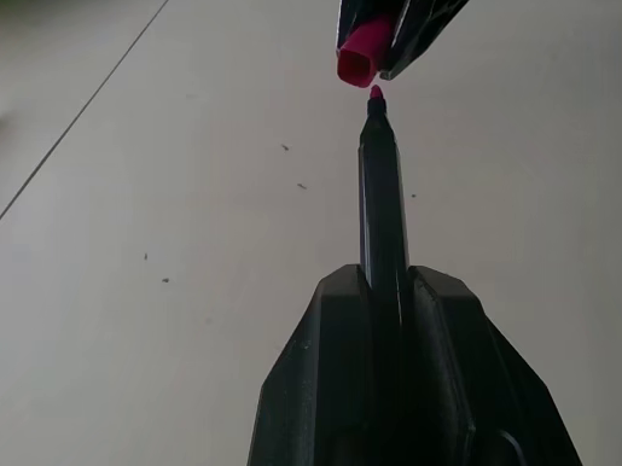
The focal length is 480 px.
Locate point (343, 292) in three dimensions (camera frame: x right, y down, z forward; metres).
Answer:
(0.005, 0.010, 0.076)

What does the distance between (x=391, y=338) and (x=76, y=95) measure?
314 mm

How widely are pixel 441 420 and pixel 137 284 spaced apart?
0.174 m

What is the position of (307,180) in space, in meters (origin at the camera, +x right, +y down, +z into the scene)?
(-0.001, -0.025, 0.228)

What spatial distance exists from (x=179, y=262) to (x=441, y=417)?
0.169 meters

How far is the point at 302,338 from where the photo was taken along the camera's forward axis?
7.2 centimetres

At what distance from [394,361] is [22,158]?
0.285 m

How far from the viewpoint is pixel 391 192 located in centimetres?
9.6

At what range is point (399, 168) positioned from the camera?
0.328ft

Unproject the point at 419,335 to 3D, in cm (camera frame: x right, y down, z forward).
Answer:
(1.8, 1.6, 7.5)

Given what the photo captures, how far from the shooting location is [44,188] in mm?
268

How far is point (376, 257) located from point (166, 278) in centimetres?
14.3

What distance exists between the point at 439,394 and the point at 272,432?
0.023 m

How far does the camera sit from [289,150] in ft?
0.800

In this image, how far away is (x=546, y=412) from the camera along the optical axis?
0.190 ft

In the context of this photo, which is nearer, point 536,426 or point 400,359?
point 536,426

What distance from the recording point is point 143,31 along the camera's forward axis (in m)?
0.372

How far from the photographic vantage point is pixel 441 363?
2.51 inches

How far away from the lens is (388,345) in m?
0.078
